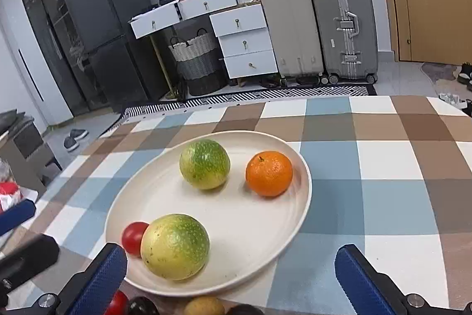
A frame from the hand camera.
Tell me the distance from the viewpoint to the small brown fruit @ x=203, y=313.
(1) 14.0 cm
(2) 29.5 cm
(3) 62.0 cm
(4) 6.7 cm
(1)
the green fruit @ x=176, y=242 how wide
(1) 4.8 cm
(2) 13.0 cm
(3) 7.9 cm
(1)
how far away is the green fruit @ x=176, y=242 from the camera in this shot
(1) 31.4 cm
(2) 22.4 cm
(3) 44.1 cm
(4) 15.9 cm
(4)
